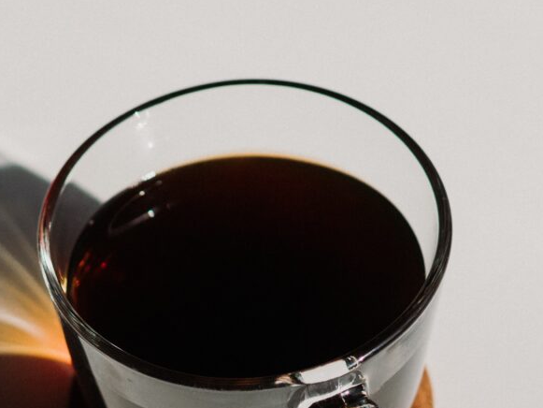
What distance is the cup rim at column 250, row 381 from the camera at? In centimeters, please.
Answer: around 39.0 centimeters
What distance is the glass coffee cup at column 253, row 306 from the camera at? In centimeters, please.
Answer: around 43.9 centimeters
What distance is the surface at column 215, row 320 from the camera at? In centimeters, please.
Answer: around 43.8 centimeters
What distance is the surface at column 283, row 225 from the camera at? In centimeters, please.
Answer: around 45.1 centimeters
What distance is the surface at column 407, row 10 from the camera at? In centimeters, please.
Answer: around 54.0 centimeters
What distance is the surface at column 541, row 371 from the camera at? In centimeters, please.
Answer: around 46.8 centimeters
